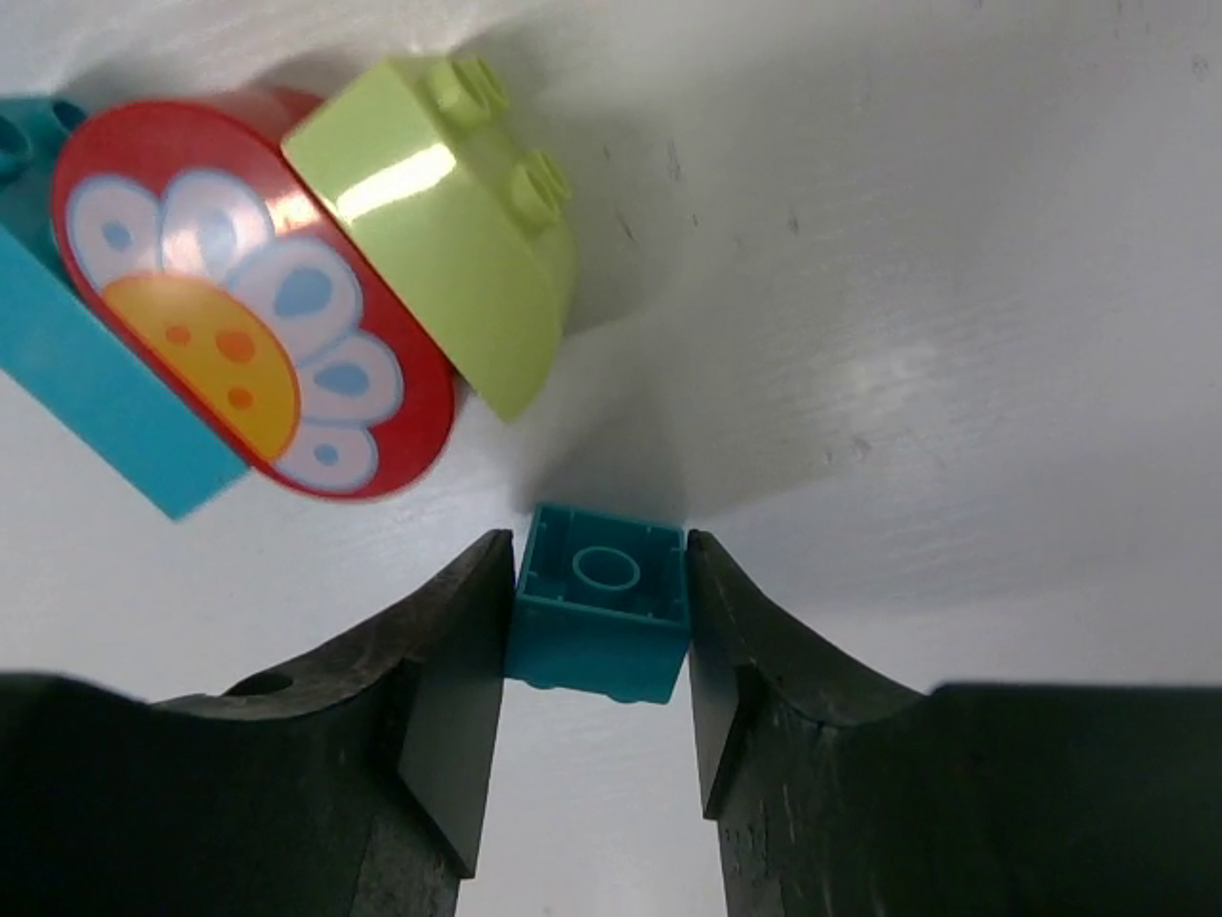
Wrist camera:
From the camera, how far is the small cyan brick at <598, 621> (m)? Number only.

0.129

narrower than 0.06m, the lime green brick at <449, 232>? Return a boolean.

True

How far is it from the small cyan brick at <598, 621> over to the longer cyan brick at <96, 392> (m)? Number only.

0.086

